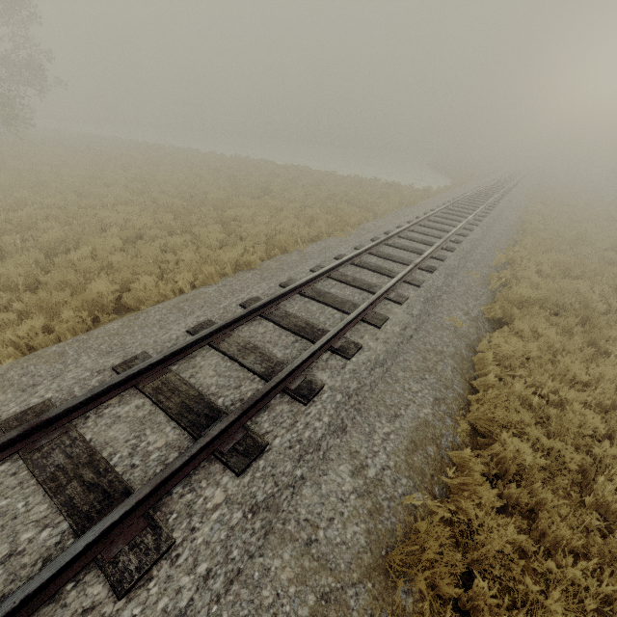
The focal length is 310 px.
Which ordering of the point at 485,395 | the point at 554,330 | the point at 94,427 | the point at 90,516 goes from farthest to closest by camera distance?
1. the point at 554,330
2. the point at 485,395
3. the point at 94,427
4. the point at 90,516

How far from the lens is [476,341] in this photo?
6.41 m

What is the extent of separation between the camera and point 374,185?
23.7 m

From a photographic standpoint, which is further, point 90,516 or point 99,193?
point 99,193

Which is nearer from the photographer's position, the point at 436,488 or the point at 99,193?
the point at 436,488

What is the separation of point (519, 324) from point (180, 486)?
7.29 metres

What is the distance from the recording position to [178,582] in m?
2.49

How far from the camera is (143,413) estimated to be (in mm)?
3797

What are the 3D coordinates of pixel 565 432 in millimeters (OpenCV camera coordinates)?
(3849, 1856, 4621)

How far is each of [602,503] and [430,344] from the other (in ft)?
9.89

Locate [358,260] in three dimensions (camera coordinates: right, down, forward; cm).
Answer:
(140, -135, 872)

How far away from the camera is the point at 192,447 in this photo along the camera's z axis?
3219 mm

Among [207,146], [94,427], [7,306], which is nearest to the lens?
[94,427]

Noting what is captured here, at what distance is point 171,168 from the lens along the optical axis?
68.4ft

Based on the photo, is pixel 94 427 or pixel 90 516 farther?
pixel 94 427

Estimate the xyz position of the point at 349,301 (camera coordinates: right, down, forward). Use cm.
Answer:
(88, -16, 664)

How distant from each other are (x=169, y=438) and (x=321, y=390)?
2005mm
